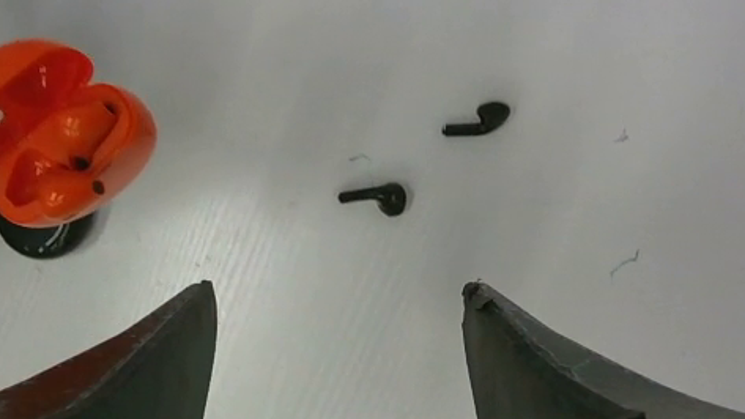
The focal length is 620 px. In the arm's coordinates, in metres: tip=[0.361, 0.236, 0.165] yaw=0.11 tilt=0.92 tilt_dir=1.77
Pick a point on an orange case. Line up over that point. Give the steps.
Orange case: pixel (65, 140)
Spot straight below the gripper: (376, 267)
Gap right in the picture ≈ -0.074 m
Gap up in the picture ≈ 0.039 m
Picture right, in the arm's axes = (cos(yaw), sin(yaw)) = (cos(0.11), sin(0.11)) = (0.994, 0.110)
Picture up, in the arm's axes = (-sin(yaw), cos(yaw)) = (-0.110, 0.994)
Move = gap right · picture right + gap up · picture up = -0.074 · (0.994, 0.110) + 0.039 · (-0.110, 0.994) = (-0.078, 0.031) m
Goal = tip + move = (0.361, 0.236) + (-0.078, 0.031) = (0.283, 0.267) m
Distance to move = √((-0.078)² + 0.031²) = 0.084 m
Already lined up (within 0.02 m)? 0.084 ≥ 0.02, so no
